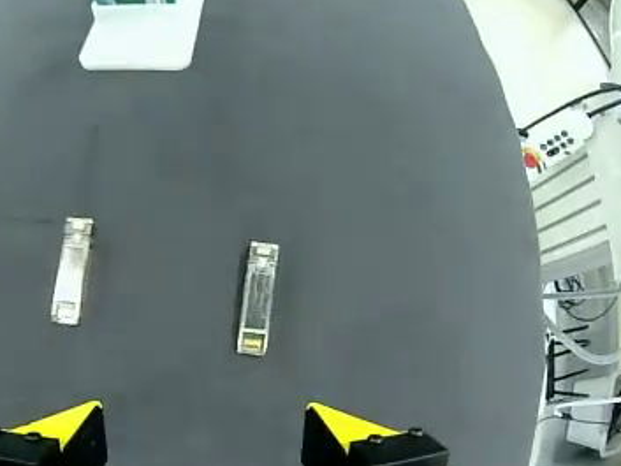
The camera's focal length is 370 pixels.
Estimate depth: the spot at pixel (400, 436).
Approx. 8.1 cm.
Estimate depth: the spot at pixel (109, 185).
Approx. 18.9 cm.
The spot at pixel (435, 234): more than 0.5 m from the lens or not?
No.
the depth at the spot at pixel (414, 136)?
Approx. 25.9 cm.
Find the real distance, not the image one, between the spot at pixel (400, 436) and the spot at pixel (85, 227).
Approx. 17.7 cm.
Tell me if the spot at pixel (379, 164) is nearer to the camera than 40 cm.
Yes.
